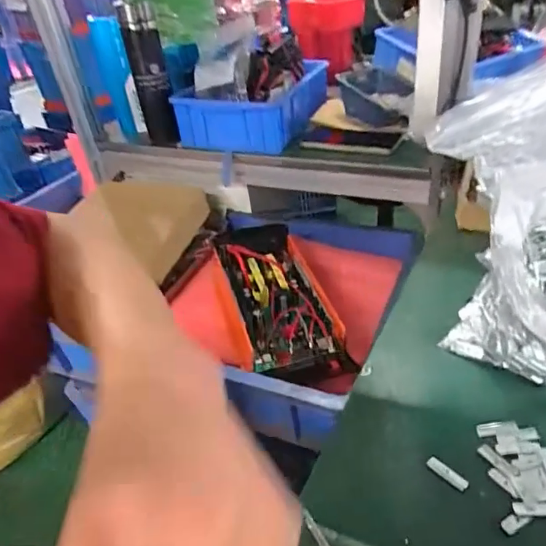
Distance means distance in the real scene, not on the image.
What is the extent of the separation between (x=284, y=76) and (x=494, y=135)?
0.576 meters

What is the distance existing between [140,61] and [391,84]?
46.7 cm

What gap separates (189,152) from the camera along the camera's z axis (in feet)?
3.019

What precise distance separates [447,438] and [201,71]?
79.1cm

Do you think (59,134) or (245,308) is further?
(59,134)

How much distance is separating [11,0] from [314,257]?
6.944 feet

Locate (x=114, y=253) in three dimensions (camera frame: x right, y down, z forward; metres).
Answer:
(-0.105, -0.012, 0.332)

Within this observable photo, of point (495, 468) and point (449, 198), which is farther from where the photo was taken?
point (449, 198)

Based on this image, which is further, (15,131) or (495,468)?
(15,131)

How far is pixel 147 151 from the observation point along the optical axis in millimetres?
980

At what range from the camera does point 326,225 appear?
0.953m

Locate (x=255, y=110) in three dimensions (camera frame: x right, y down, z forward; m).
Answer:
(-0.026, -0.254, 0.796)

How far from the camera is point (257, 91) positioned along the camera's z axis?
917 millimetres

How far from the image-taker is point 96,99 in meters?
1.028

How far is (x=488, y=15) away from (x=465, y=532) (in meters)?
0.866

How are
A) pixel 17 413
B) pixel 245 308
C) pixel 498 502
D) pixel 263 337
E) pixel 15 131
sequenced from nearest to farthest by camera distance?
pixel 498 502 → pixel 263 337 → pixel 245 308 → pixel 17 413 → pixel 15 131

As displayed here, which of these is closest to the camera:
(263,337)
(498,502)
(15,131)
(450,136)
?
(498,502)

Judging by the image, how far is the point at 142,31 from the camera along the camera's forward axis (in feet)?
2.731

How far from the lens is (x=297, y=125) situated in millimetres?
916

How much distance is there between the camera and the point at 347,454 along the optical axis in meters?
0.353

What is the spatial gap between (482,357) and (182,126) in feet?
2.270

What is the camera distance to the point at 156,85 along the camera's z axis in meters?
0.893

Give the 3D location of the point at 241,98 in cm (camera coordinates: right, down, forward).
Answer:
(-5.1, -28.6, 83.5)
